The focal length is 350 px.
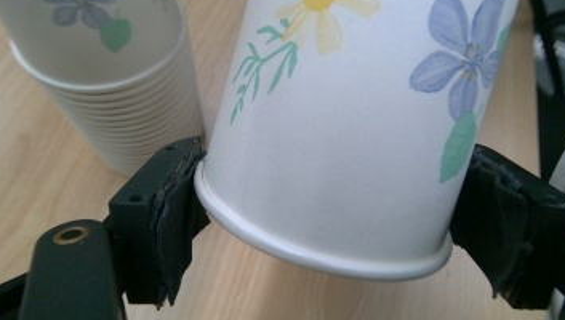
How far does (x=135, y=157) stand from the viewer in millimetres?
196

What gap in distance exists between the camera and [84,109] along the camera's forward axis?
153mm

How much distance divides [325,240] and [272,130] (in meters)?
0.023

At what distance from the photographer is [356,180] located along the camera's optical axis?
6.2cm

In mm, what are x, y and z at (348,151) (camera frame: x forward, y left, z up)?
(61, -12, 2)

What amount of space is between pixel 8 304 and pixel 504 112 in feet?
1.051

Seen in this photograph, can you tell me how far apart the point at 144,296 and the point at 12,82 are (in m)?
0.245

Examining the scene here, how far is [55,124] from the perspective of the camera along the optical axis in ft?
0.761

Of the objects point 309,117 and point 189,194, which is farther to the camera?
point 189,194

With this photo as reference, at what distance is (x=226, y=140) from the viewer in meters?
0.072

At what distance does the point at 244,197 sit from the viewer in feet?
0.226

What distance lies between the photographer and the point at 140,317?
0.621 feet

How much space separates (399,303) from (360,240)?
16.8 cm

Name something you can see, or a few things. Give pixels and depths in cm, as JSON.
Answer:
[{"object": "white flower-printed paper cup", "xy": [348, 114], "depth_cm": 6.0}]

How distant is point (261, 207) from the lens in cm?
6.7

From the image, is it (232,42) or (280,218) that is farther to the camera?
(232,42)

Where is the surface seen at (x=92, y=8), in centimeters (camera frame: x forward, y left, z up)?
(11.3, 6.2, 4.9)

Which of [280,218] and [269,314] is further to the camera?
[269,314]
